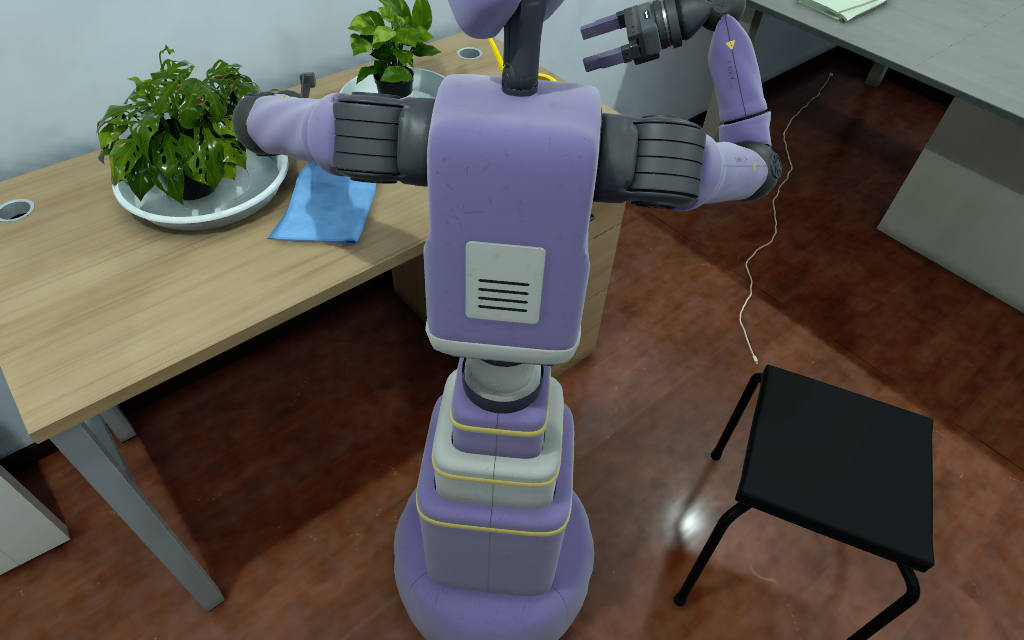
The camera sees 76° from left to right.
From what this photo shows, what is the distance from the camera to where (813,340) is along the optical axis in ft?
6.66

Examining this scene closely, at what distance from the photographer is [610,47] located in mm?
2145

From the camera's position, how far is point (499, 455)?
101.4cm

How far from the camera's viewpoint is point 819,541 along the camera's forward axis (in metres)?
1.60

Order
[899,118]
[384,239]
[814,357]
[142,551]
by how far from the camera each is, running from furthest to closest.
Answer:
[899,118] → [814,357] → [142,551] → [384,239]

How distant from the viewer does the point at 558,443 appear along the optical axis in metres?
1.03

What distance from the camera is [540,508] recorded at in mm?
1072

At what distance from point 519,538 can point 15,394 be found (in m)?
0.76

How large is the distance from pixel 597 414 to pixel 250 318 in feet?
3.48

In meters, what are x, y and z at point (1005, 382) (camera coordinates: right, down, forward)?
(1.463, 0.185, 1.950)

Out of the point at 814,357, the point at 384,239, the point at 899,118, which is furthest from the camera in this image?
the point at 899,118

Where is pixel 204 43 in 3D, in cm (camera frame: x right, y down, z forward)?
(-61.8, -55.6, 132.3)

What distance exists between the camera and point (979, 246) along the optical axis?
7.073 ft

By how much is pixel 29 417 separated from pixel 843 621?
160.4cm

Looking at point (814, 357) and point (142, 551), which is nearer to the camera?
point (142, 551)

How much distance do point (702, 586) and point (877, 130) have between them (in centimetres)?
227.6

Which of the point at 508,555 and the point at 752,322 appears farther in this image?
the point at 752,322

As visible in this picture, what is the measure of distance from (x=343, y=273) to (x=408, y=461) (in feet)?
2.48

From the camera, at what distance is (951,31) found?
5.897 ft

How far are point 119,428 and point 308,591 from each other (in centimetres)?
65.6

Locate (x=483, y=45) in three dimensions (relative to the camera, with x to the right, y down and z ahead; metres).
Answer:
(-0.071, -0.681, 1.632)

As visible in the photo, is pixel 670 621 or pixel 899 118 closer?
pixel 670 621

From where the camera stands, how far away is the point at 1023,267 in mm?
2083
